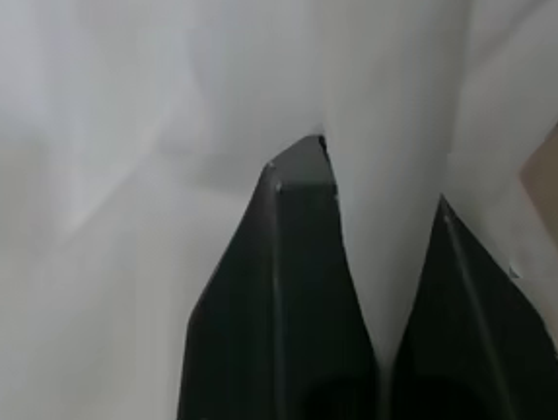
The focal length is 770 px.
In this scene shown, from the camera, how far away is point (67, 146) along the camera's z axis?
0.484 feet

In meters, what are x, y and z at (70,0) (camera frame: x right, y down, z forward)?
(-0.043, -0.043, 0.153)

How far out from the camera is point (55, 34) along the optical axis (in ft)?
0.504

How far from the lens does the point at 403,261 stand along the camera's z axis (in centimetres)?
6.7

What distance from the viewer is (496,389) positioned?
61 mm

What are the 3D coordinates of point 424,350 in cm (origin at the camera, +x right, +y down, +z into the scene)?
(1.1, 1.1, 6.2)

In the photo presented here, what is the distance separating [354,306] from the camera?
0.064 m

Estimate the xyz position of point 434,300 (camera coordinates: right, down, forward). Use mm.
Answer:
(13, 7, 65)

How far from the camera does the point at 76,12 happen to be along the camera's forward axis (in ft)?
0.498

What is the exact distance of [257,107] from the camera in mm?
113

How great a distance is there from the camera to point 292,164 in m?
0.077

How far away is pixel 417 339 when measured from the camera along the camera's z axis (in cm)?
6.3
